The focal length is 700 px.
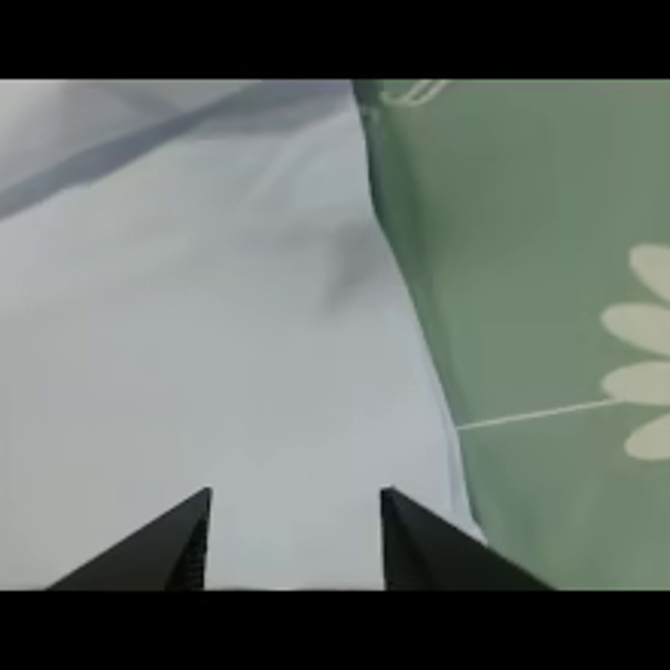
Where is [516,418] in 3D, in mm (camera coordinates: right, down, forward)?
(65, 30, 253)

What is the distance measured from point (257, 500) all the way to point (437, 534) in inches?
6.22

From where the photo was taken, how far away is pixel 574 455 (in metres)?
0.246

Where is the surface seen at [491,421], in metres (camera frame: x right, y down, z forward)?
(0.057, 0.032, 0.258)

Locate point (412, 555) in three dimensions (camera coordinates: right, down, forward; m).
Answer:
(0.018, 0.052, 0.162)

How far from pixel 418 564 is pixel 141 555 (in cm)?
6.2

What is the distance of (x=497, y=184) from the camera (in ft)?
0.781

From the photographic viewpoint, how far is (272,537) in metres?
0.305

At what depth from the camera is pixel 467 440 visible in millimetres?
264

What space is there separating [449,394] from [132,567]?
0.509ft

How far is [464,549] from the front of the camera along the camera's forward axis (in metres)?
0.151

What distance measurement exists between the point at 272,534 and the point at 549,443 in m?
0.127

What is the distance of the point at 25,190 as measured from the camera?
0.305 m

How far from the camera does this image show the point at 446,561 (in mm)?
144

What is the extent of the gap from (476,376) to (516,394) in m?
0.015

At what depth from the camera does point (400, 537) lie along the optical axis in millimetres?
172

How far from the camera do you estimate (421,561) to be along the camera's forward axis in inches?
6.11
